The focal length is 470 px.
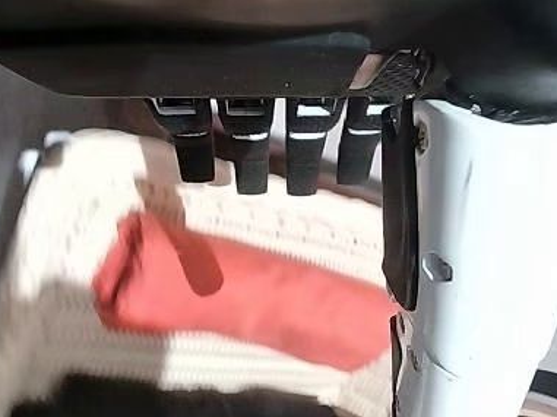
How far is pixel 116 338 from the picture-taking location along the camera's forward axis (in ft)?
0.968

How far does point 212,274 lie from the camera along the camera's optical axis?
0.284 metres

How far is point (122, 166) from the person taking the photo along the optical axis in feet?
0.796

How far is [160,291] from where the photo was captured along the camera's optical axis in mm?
268

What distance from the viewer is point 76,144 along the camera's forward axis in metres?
0.220

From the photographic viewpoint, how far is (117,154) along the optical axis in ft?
0.779

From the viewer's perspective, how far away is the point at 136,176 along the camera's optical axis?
0.251m

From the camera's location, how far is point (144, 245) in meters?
0.265

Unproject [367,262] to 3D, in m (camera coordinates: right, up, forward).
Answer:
(0.066, -0.041, 0.351)

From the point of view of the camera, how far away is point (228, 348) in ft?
1.110

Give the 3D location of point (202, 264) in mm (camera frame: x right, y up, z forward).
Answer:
(-45, -33, 281)
